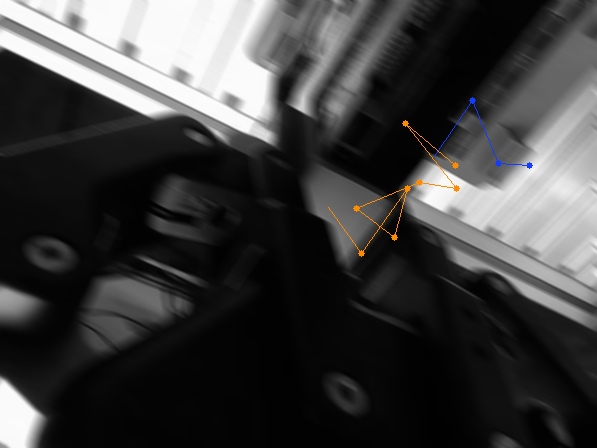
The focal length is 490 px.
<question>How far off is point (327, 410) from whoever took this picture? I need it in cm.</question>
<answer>6.4</answer>
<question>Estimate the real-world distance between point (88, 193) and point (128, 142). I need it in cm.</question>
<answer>2.0</answer>
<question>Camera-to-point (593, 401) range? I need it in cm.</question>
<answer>9.2</answer>
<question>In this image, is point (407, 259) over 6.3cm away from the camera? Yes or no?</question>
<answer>yes</answer>
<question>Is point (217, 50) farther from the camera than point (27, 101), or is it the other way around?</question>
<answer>point (27, 101)</answer>
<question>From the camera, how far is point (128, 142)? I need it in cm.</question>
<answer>9.7</answer>
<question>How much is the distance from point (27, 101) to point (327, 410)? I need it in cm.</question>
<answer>137.7</answer>
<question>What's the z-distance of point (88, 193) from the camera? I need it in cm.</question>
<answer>8.1</answer>
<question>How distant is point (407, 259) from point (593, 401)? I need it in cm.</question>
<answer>4.5</answer>
